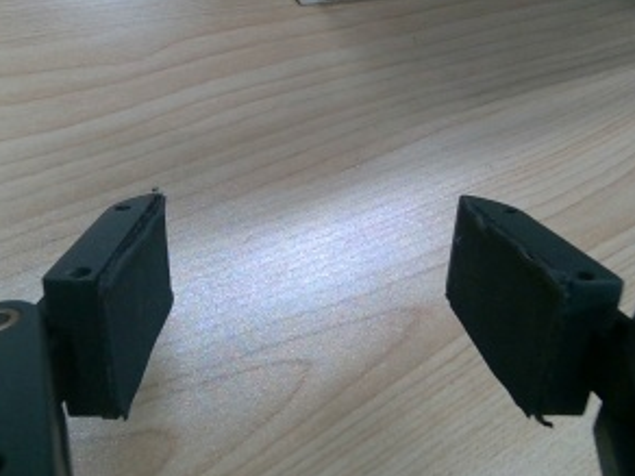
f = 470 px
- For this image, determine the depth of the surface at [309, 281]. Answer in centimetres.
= 14.3
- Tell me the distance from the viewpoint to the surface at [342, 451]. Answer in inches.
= 4.8
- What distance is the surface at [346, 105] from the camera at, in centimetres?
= 18.3
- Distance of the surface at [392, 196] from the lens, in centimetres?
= 16.7
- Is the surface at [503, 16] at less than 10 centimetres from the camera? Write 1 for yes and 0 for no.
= 0
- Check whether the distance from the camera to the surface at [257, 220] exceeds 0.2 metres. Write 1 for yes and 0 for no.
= 0
